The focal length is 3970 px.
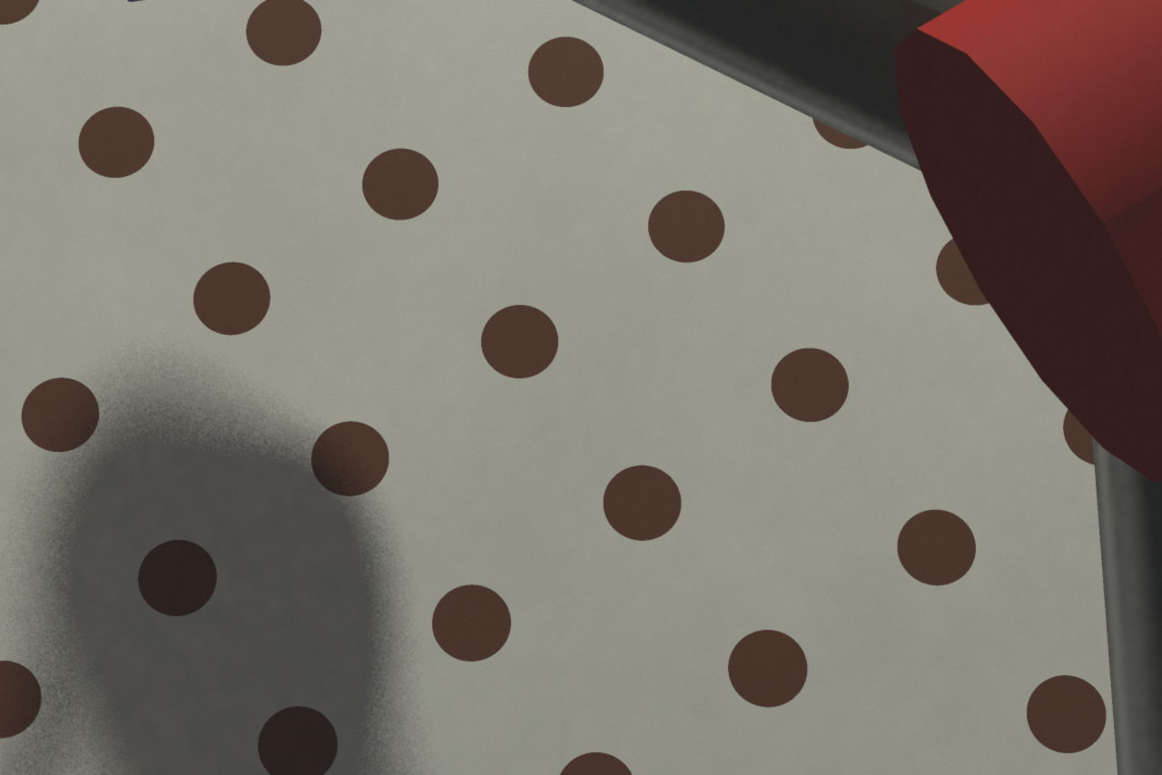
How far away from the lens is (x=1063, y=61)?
16.67 inches

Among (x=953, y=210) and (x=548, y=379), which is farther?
(x=548, y=379)

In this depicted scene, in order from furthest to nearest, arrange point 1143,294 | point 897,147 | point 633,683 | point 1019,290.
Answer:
1. point 633,683
2. point 897,147
3. point 1019,290
4. point 1143,294

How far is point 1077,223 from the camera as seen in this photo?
0.424m

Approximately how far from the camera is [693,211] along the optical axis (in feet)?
3.523

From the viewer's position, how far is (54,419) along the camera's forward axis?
3.470 ft

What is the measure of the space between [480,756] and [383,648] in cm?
3.9

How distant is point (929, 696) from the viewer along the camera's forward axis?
3.393 ft

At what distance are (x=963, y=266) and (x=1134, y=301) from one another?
65.0cm

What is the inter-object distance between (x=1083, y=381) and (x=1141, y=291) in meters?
0.039

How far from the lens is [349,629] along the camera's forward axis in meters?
1.040

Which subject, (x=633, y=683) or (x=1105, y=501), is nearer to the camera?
(x=1105, y=501)

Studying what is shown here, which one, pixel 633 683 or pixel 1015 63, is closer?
pixel 1015 63

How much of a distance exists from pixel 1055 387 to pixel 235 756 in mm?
589

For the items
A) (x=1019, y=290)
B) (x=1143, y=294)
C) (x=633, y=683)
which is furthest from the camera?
(x=633, y=683)

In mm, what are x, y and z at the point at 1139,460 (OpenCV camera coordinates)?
(63, 8, 452)

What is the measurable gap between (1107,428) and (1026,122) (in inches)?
1.97

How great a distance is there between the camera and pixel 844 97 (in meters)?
0.494

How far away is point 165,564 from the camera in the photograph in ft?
3.431

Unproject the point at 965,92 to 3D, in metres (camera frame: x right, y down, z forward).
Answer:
(0.042, -0.032, 0.435)

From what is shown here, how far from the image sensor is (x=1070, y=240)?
1.410 ft

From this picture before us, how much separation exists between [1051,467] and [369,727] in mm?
193

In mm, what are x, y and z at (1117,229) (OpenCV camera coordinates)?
(56, -17, 416)
